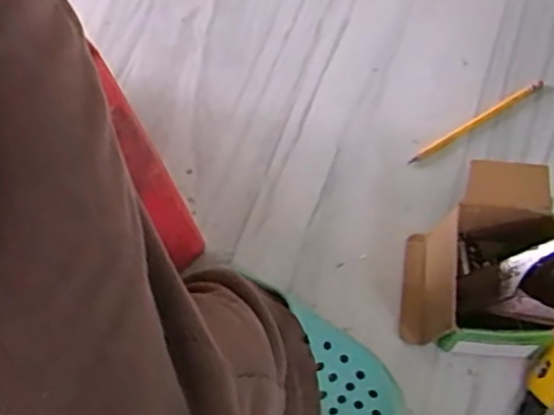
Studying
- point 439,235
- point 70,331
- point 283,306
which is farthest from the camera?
point 439,235

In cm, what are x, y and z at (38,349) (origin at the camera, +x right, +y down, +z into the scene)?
(-7.9, 4.7, 23.2)

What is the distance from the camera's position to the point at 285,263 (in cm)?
74.4

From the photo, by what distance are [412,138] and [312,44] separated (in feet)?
0.559

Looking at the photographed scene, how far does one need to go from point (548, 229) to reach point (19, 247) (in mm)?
565

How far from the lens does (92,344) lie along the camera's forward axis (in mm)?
244

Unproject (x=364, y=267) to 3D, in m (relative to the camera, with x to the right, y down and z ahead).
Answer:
(0.093, 0.064, 0.747)

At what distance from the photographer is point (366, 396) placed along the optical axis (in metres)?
0.654

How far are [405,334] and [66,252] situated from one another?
0.524m

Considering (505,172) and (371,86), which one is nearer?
(505,172)

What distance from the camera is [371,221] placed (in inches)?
30.46

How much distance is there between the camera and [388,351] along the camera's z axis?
0.713 meters

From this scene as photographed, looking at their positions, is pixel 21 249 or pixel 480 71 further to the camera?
pixel 480 71

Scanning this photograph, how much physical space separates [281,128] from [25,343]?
1.988ft

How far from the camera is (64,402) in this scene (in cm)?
23.1

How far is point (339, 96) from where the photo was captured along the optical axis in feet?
2.727

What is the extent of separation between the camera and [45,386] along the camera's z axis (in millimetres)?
230

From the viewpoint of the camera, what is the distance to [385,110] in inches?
32.56

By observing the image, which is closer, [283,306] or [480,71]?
[283,306]

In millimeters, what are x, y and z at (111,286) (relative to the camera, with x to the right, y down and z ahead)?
(-61, 29, 258)

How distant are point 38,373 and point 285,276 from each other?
0.516 metres

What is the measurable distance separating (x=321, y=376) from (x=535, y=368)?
0.733 ft

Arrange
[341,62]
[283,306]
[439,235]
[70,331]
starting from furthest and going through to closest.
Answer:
[341,62] → [439,235] → [283,306] → [70,331]
